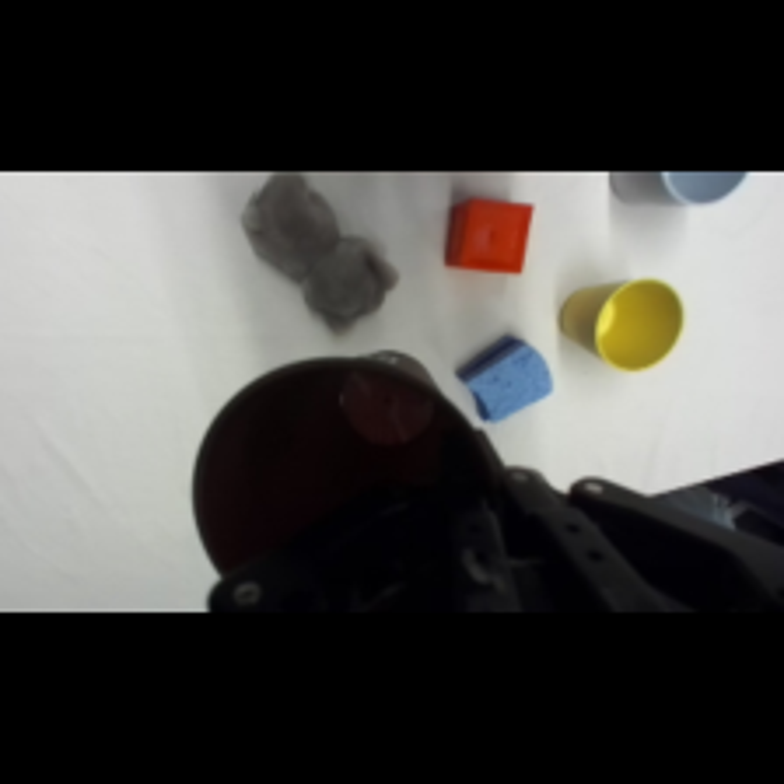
**Question:** Is the blue block more than 0.16 metres in width? Write 1 for yes and 0 for no.
**Answer:** 0

